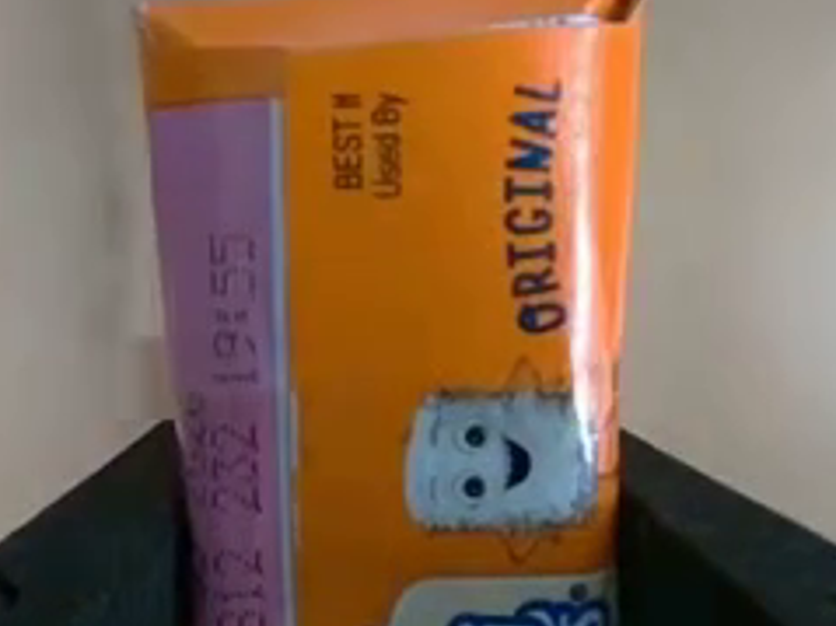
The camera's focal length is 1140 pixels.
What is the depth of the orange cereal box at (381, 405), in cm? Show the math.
True size ≈ 3.2 cm
Edge pixels: (182, 414), (612, 395)
Apparent size = √((612 - 182)² + (414 - 395)²) = 430 px
Distance from the camera = focal length × true size / apparent size = 1140 × 3.2 / 430 = 8.5 cm
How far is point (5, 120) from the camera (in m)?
0.351
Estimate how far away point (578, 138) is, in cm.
8.1
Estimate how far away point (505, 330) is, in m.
0.082
